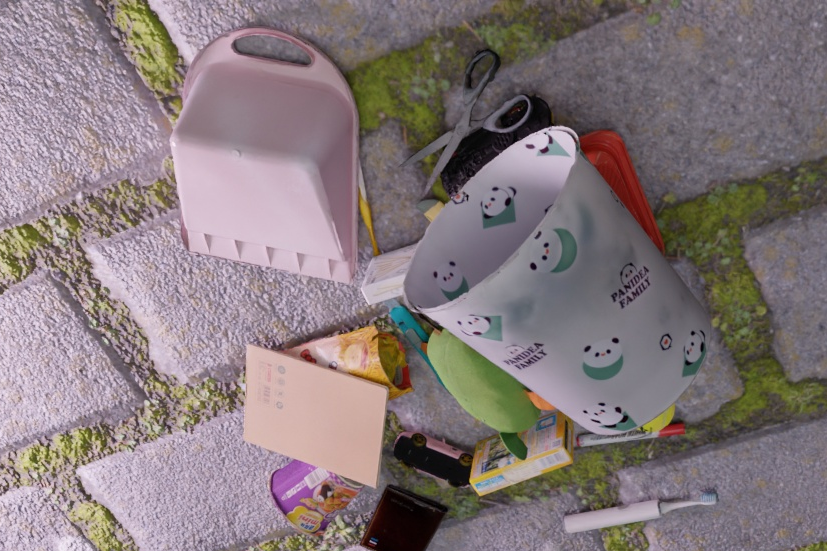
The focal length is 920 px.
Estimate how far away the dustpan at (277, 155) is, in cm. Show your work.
Edges: (264, 27), (264, 266)
Physical size: about 27.7 cm
Size in pixels = 266 - 27 = 239 px
Depth = focal length * physical size / size in pixels = 920 * 27.7 / 239 = 106.6 cm
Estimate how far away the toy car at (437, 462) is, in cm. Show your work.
Edges: (394, 440), (470, 474)
Physical size: about 11.5 cm
Size in pixels = sqrt((470 - 394)^2 + (474 - 440)^2) = 83 px
Depth = focal length * physical size / size in pixels = 920 * 11.5 / 83 = 127.5 cm
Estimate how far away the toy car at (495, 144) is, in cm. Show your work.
Edges: (441, 179), (548, 103)
Physical size: about 14.5 cm
Size in pixels = sqrt((548 - 441)^2 + (179 - 103)^2) = 131 px
Depth = focal length * physical size / size in pixels = 920 * 14.5 / 131 = 101.8 cm
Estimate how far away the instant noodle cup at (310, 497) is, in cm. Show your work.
Edges: (271, 474), (347, 506)
Physical size: about 11.4 cm
Size in pixels = sqrt((347 - 271)^2 + (506 - 474)^2) = 82 px
Depth = focal length * physical size / size in pixels = 920 * 11.4 / 82 = 127.9 cm
